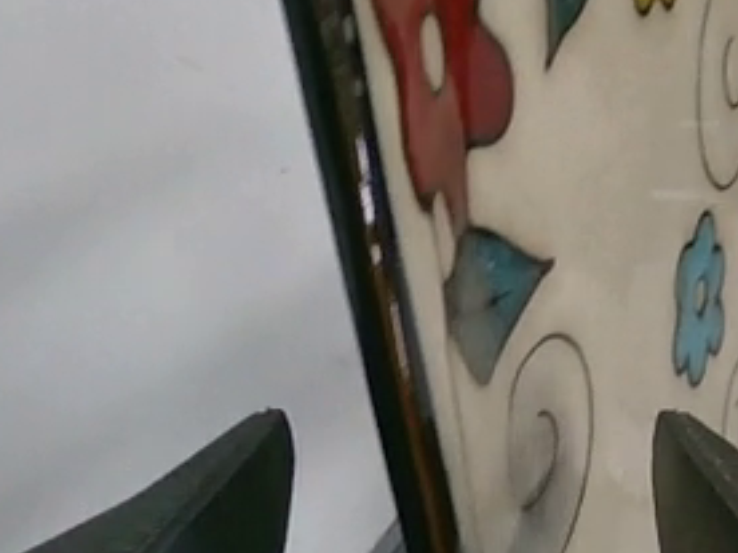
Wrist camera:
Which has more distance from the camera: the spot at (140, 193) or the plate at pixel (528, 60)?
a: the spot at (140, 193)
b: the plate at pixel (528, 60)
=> a: the spot at (140, 193)
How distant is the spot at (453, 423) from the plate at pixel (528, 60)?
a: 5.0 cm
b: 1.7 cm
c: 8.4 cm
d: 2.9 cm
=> a: 5.0 cm
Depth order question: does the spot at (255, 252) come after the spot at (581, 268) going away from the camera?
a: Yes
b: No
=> a: Yes
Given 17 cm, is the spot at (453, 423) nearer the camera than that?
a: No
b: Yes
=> b: Yes
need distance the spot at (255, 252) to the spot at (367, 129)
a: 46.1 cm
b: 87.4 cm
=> a: 46.1 cm
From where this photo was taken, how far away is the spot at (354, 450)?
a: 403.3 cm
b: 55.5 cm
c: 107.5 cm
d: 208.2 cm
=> b: 55.5 cm
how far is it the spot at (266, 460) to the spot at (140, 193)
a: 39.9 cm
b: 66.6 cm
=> a: 39.9 cm
